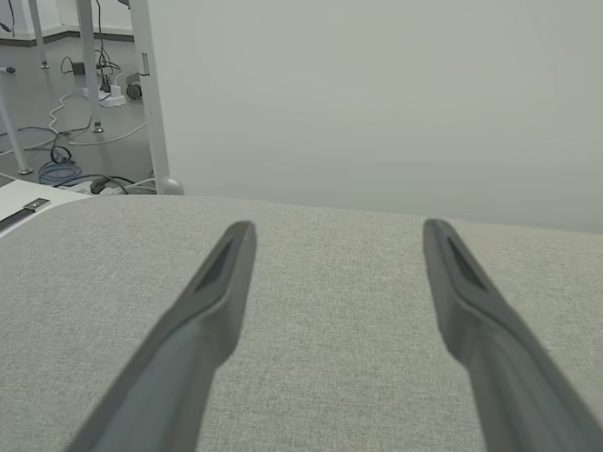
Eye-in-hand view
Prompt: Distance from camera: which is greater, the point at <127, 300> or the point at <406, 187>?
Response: The point at <406, 187>.

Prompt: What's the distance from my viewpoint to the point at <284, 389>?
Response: 27 cm.

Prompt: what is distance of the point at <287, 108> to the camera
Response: 65 cm.

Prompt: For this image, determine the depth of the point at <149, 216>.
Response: 45 cm.

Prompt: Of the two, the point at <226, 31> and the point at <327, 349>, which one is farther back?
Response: The point at <226, 31>.

